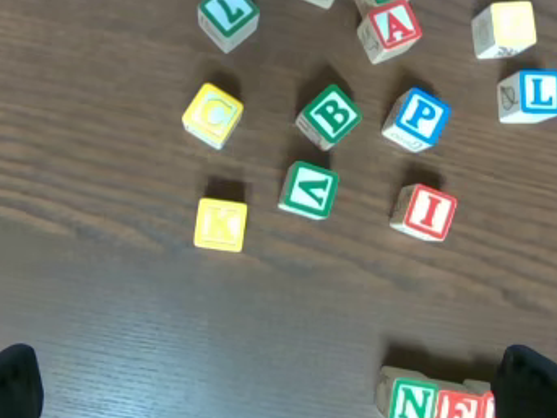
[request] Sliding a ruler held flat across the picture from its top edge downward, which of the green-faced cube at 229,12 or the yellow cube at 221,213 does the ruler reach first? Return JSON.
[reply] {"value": "the green-faced cube"}
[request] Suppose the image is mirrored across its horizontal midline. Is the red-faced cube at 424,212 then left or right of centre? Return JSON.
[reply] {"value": "right"}
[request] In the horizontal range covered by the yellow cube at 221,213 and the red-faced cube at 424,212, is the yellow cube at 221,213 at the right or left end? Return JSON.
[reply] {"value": "left"}
